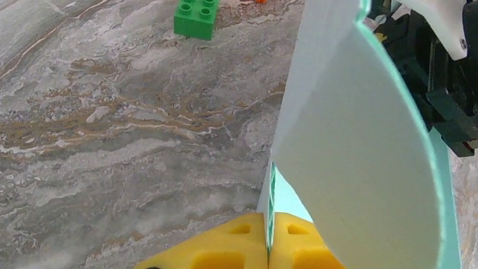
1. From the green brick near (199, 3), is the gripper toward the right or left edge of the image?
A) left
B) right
B
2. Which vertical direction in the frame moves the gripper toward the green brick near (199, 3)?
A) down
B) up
B
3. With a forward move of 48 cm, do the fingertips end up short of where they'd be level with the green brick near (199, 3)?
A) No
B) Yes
A
